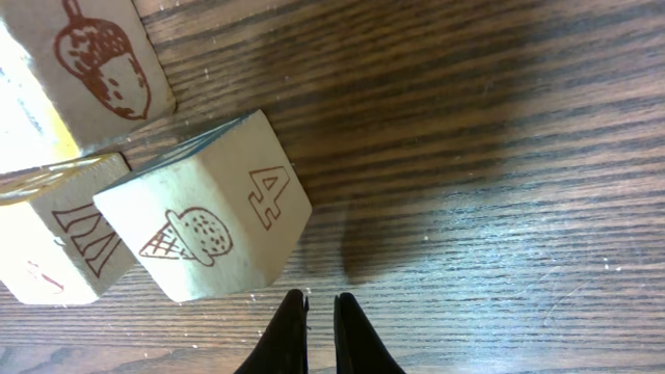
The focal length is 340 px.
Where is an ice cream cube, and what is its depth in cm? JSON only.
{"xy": [203, 223], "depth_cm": 6.2}
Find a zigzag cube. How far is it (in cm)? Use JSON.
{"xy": [62, 249], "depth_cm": 8.1}
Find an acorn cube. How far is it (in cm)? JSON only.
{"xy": [99, 57], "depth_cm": 6.7}
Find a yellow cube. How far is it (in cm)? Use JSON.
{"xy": [21, 130], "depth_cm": 6.3}
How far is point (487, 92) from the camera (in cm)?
6.9
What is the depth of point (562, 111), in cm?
6.8
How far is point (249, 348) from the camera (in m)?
0.134
